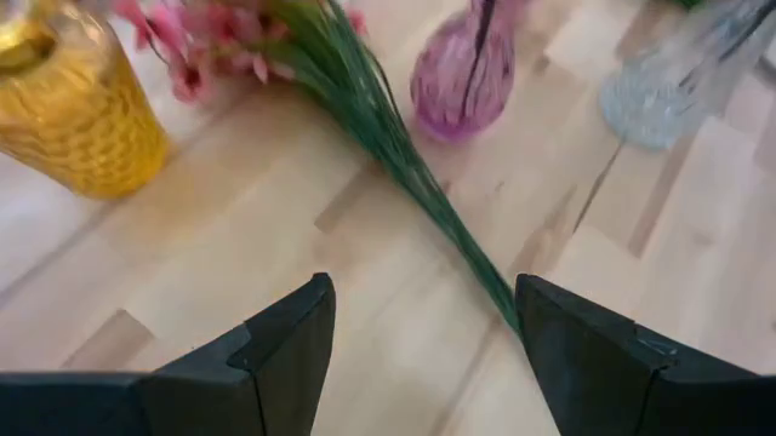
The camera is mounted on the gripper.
Along the tool's pointing axis, how far past the tip is the green stems at (417, 182)?
Roughly 0.126 m.
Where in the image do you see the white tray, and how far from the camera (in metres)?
I don't see any white tray in this image.
